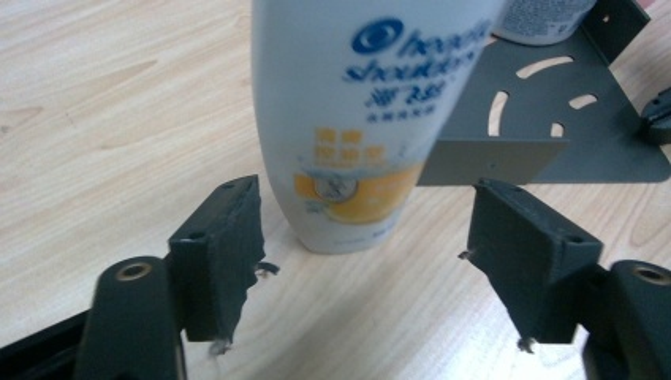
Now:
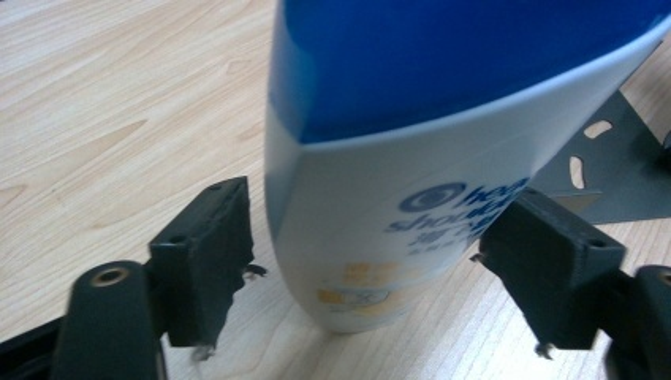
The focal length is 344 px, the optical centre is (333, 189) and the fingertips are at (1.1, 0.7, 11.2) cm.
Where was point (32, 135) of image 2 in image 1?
[50, 65]
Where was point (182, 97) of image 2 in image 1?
[192, 43]
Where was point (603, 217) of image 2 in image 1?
[577, 178]
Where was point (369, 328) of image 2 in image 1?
[345, 249]
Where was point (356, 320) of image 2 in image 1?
[331, 229]
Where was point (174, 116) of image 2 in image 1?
[183, 59]
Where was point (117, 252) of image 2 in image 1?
[122, 170]
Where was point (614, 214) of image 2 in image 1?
[588, 176]
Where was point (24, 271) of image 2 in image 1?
[37, 179]
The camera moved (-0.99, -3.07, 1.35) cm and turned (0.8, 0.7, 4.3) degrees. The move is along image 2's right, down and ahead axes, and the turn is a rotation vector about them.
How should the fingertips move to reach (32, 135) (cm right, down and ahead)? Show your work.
Same point in image 1: (50, 65)
Lens distortion: small
Without the rotation = (50, 65) rotated by (-0.8, -0.7, -4.3) degrees = (36, 91)
Disparity in y = 91 - 135 = -44 px
Pixels from centre = 91 - 189 = -98 px
Depth = (focal length · move down - pixels from centre · move ahead) / disparity = (344 · (-3.07) - (-98) · 1.35) / (-44) = (-1056.08 - (-132.3)) / (-44) = -923.78 / (-44) = 21.0 cm
Right of the camera ≈ -18.6 cm
Down from the camera ≈ -3.4 cm
Offset = (right, down, depth) - fingertips = (-18.6, -3.4, 21.0) - (1.1, 0.7, 11.2) = (-19.7, -4.1, 9.8) cm
If I closed now, would that point be between the fingertips? no
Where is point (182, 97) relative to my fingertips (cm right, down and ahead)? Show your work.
Same point in image 1: (192, 43)
Lens distortion: small
Without the rotation = (192, 43) rotated by (-0.8, -0.7, -4.3) degrees = (177, 59)
Disparity in y = 59 - 97 = -38 px
Pixels from centre = 59 - 189 = -130 px
Depth = (focal length · move down - pixels from centre · move ahead) / disparity = (344 · (-3.07) - (-130) · 1.35) / (-38) = (-1056.08 - (-175.5)) / (-38) = -880.58 / (-38) = 23.2 cm
Right of the camera = (x - centre x) · depth / focal length = (182 - 333) · 23.2 / 344 = -10.2 cm
Down from the camera = (y - centre y) · depth / focal length = (97 - 189) · 23.2 / 344 = -6.2 cm
Offset = (right, down, depth) - fingertips = (-10.2, -6.2, 23.2) - (1.1, 0.7, 11.2) = (-11.3, -6.9, 12.0) cm
If I closed now, would that point be between the fingertips? no
